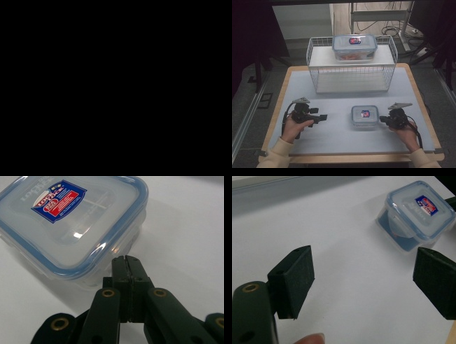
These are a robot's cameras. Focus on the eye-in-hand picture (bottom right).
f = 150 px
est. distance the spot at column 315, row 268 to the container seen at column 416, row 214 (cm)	15.7
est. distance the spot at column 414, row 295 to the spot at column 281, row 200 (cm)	22.7
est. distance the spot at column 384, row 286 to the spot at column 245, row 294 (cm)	16.3
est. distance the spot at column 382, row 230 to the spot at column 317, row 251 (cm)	12.1
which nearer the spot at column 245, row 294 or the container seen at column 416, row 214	spot at column 245, row 294
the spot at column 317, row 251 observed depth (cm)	19.2
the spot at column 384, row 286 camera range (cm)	19.9
